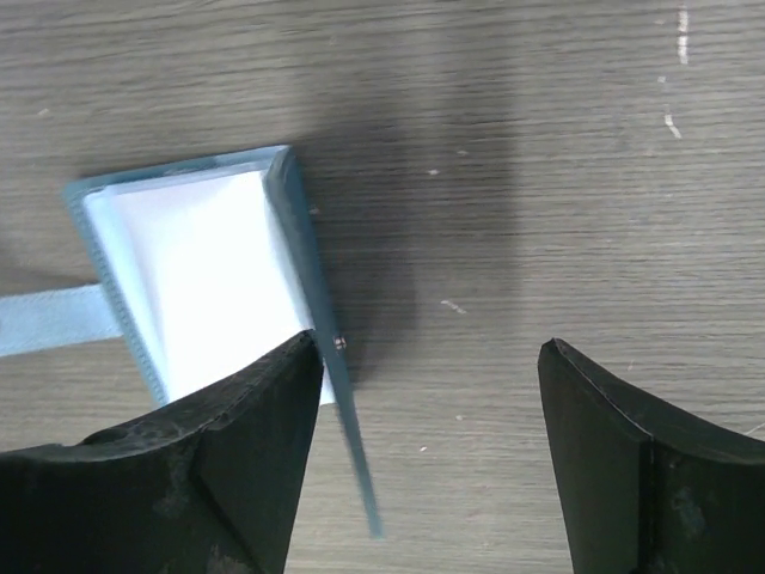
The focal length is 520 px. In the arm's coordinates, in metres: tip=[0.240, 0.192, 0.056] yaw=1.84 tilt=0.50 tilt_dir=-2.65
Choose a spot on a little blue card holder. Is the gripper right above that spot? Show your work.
Little blue card holder: at (193, 226)
Where the gripper would land: (447, 286)
Offset right in the image ≈ -0.084 m
Offset up in the image ≈ 0.025 m
Image right, in the arm's axes = (cos(yaw), sin(yaw)) = (cos(1.84), sin(1.84)) = (-0.266, 0.964)
Image up, in the arm's axes = (-sin(yaw), cos(yaw)) = (-0.964, -0.266)
Move = offset right × image right + offset up × image up = -0.084 × (-0.266, 0.964) + 0.025 × (-0.964, -0.266) = (-0.002, -0.088) m
Target = tip + move = (0.240, 0.192) + (-0.002, -0.088) = (0.238, 0.104) m
Distance to move = √((-0.002)² + (-0.088)²) = 0.088 m
Lined up (within 0.02 m)? 0.088 ≥ 0.02, so no
